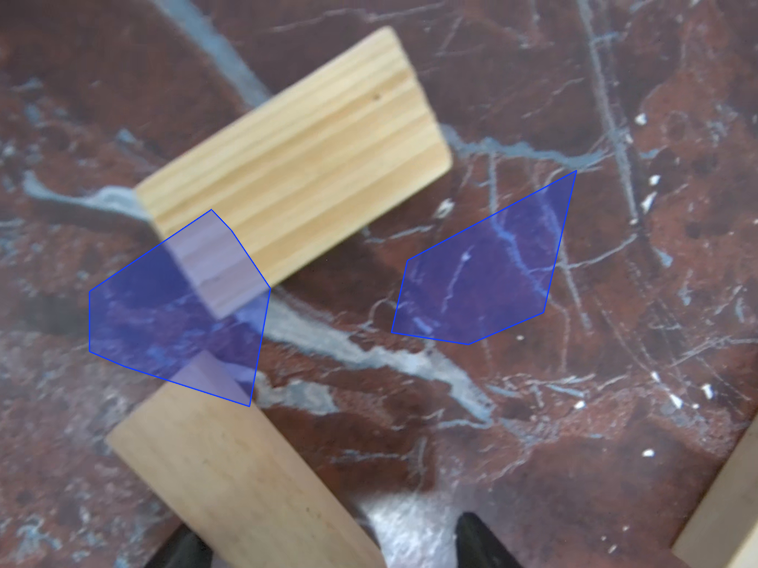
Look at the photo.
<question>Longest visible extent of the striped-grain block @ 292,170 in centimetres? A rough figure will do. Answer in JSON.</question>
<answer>{"answer_cm": 6}</answer>
